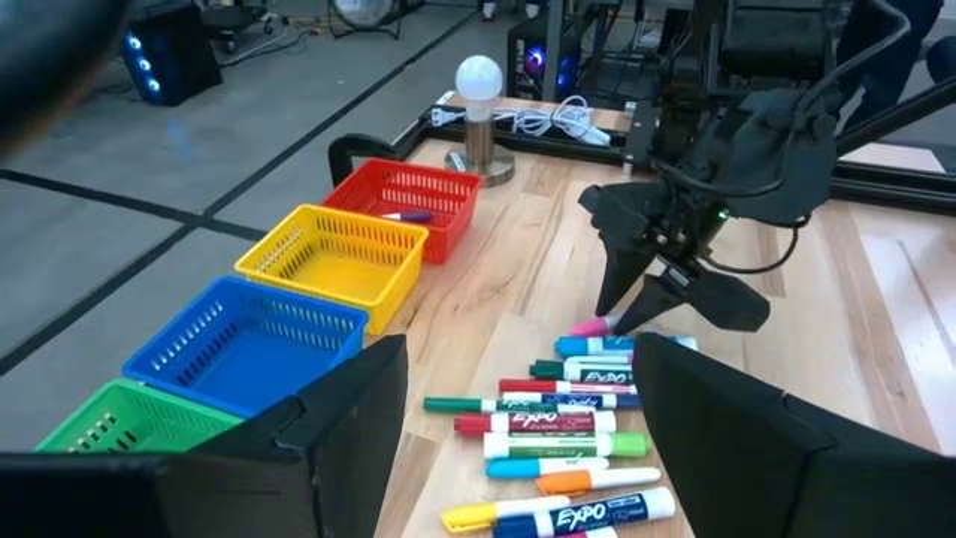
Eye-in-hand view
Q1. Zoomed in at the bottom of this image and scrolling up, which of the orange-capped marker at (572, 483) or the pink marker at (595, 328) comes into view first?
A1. The orange-capped marker

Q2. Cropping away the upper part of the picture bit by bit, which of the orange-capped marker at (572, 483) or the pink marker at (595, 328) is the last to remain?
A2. The orange-capped marker

